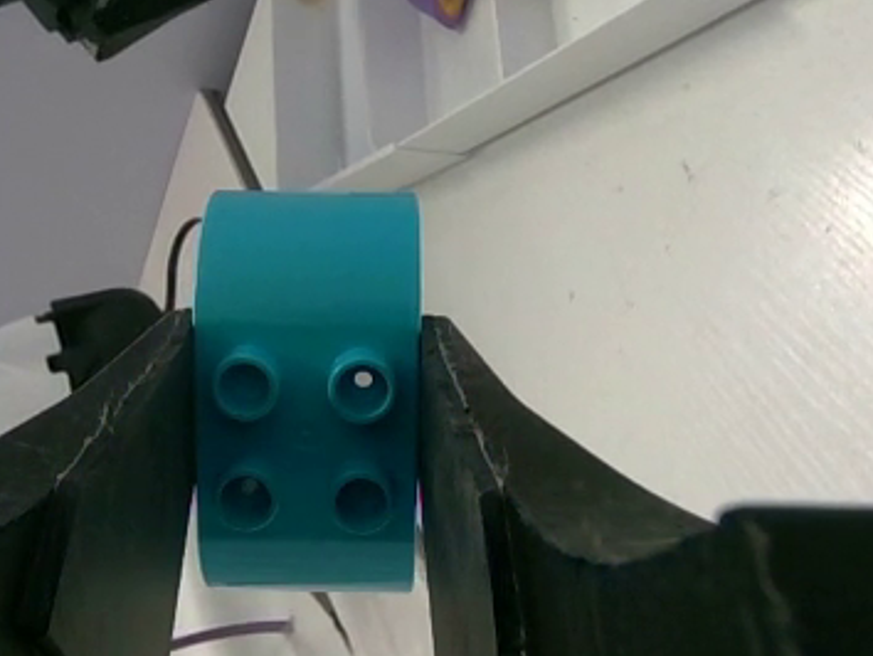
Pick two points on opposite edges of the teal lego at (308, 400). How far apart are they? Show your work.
Actual span ≈ 5.6 cm
Opposite edges: (308, 193), (308, 588)
Apparent span = 588 − 193 = 395 px
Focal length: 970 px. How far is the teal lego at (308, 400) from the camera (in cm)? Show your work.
Depth = focal length × actual span / apparent span = 970 × 5.6 / 395 = 13.8 cm
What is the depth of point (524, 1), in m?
0.409
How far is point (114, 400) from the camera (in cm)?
10.4
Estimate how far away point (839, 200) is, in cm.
29.4
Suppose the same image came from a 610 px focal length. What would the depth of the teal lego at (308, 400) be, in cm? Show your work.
Depth = focal length × actual span / apparent span = 610 × 5.6 / 395 = 8.6 cm
